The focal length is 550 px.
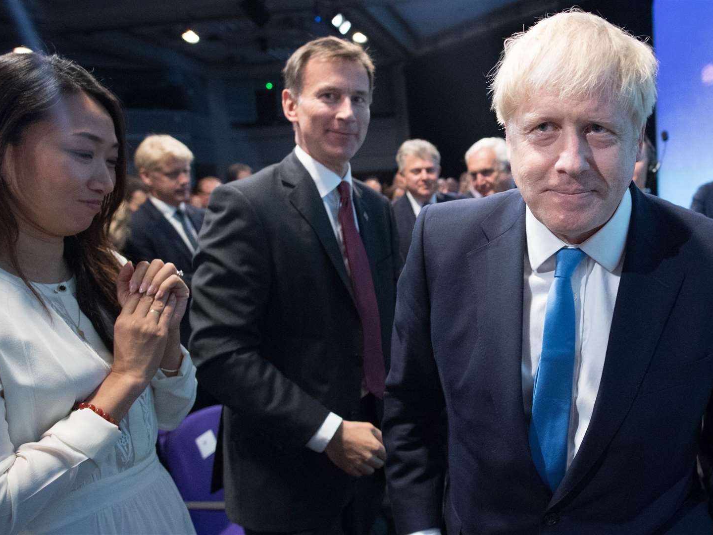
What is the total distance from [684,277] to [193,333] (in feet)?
3.92

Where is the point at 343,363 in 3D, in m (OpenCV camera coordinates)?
(-0.04, 0.28, 1.61)

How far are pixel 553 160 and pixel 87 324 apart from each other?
985 millimetres

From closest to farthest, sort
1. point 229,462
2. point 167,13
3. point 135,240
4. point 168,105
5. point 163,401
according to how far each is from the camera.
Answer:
point 163,401
point 229,462
point 135,240
point 167,13
point 168,105

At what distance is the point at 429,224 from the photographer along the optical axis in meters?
1.10

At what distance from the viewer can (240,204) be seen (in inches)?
60.4

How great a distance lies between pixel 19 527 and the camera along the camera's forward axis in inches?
38.0

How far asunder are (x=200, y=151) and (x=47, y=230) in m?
9.32

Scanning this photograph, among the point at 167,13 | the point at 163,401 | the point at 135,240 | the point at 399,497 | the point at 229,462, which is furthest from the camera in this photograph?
the point at 167,13

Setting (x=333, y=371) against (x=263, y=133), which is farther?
(x=263, y=133)

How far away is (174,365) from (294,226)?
50 centimetres

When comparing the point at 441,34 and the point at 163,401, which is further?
the point at 441,34

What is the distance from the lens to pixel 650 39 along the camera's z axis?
177 cm

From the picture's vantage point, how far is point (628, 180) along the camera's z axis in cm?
88

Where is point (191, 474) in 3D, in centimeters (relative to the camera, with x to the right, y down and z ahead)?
(-61, 77, 206)

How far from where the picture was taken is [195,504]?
6.31ft

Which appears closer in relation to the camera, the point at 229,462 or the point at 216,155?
the point at 229,462

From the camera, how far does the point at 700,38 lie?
6.76ft

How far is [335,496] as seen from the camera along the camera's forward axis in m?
1.62

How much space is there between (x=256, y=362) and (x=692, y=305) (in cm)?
104

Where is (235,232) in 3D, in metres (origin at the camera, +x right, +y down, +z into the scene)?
(-0.33, -0.10, 1.52)

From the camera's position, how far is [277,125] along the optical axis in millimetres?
9927

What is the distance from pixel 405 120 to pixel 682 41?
16.4ft
